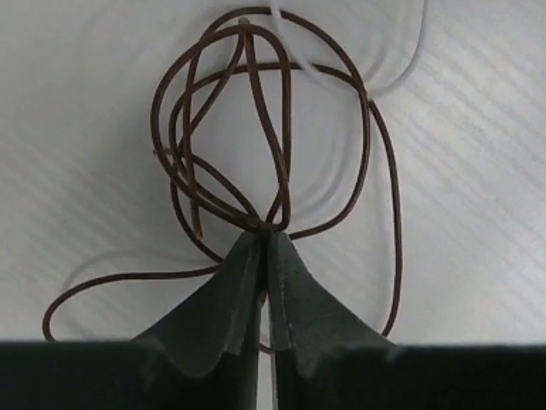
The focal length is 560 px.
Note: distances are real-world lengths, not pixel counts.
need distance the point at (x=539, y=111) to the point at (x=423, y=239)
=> distance from the point at (x=539, y=111) to the point at (x=423, y=239) is roughly 4.4 centimetres
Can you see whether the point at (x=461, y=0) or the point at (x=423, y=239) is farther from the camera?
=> Of the point at (x=461, y=0) and the point at (x=423, y=239), the one sitting further away is the point at (x=423, y=239).
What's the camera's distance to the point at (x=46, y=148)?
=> Measured from the camera, the point at (x=46, y=148) is 14.2 centimetres away.
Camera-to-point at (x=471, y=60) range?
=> The camera sees the point at (x=471, y=60) at a depth of 13.3 centimetres.
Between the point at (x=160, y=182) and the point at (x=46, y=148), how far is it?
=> The segment joining the point at (x=46, y=148) and the point at (x=160, y=182) has a length of 3.1 centimetres.
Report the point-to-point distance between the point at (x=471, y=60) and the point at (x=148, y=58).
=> The point at (x=148, y=58) lies at a distance from the point at (x=471, y=60) of about 7.8 centimetres.
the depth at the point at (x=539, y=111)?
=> Along the camera's viewing axis, the point at (x=539, y=111) is 13.8 centimetres out.
